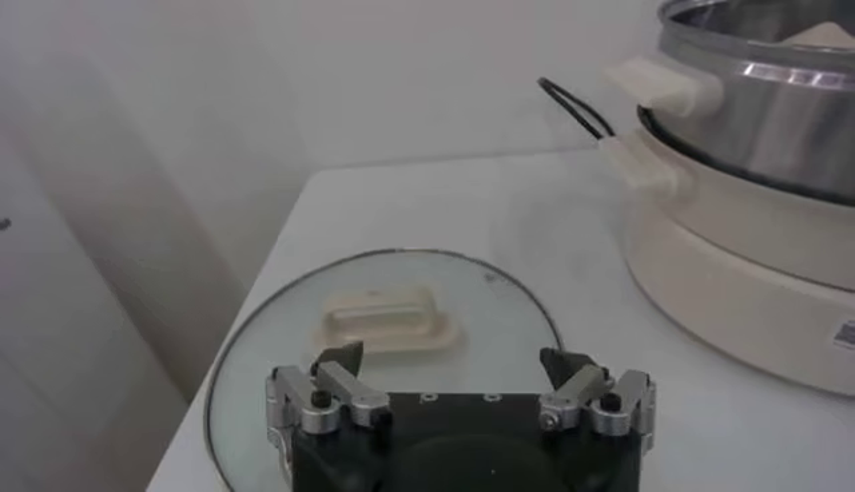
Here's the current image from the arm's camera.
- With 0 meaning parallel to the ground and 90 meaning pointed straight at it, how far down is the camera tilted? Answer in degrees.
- 37 degrees
